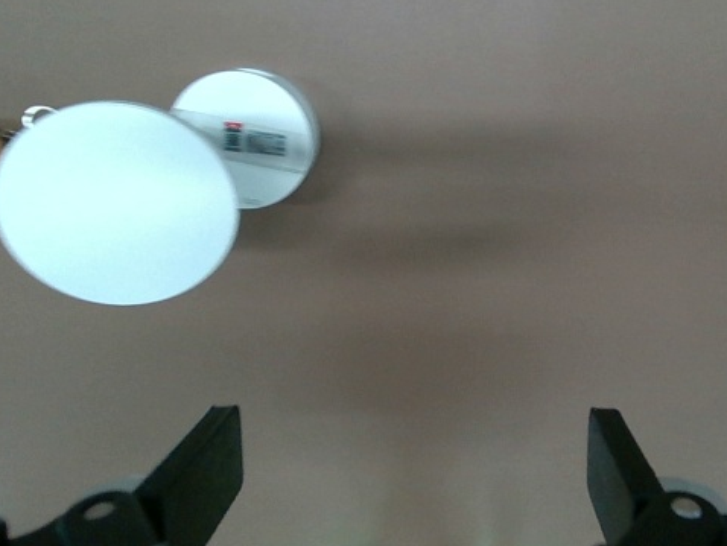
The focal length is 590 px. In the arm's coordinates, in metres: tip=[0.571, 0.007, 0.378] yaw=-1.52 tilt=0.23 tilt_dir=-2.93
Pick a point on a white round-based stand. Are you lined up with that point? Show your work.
White round-based stand: pixel (111, 199)
Spot straight below the gripper: (424, 136)
Gap right in the picture ~ -0.165 m
Gap up in the picture ~ 0.016 m (measured in the arm's xy plane; from this camera angle, the point appears below the landing spot)
Picture right, in the arm's axes = (cos(yaw), sin(yaw)) = (cos(-1.52), sin(-1.52)) = (0.051, -0.999)
Picture up, in the arm's axes = (-sin(yaw), cos(yaw)) = (0.999, 0.051)
Move = gap right * picture right + gap up * picture up = -0.165 * (0.051, -0.999) + 0.016 * (0.999, 0.051) = (0.008, 0.166) m
New position = tip + move = (0.571, 0.007) + (0.008, 0.166) = (0.579, 0.173) m
Length of the move = sqrt(0.008**2 + 0.166**2) = 0.166 m
Lined up (within 0.02 m)? 0.166 >= 0.02, so no
